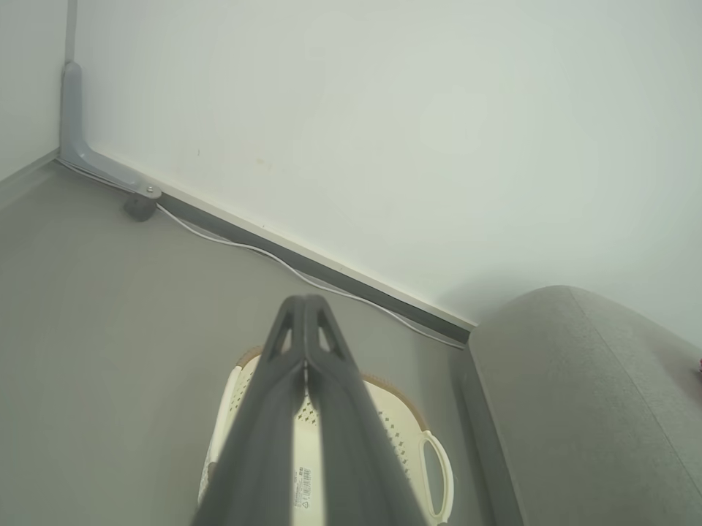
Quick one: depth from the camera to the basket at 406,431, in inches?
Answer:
~20.3 in
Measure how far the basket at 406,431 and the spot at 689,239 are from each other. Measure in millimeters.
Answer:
~749 mm
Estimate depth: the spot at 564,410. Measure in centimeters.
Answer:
~55.1 cm
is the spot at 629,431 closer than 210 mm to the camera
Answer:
No
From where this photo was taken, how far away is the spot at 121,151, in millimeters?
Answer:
~709 mm
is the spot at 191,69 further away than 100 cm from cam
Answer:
No
